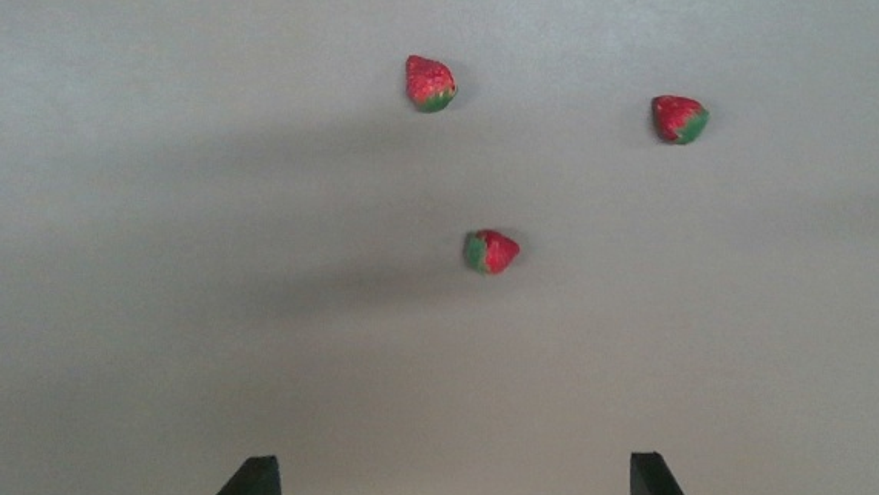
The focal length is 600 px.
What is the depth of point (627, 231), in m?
0.445
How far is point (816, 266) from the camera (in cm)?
45.4
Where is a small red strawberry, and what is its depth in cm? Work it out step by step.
Position in the image: (432, 86)
Endpoints: (431, 60), (431, 111)
Size in pixels = 111 − 60 = 51 px
True size ≈ 3.2 cm
Depth = focal length × true size / size in pixels = 600 × 3.2 / 51 = 37.6 cm
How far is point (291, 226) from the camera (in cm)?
44.2
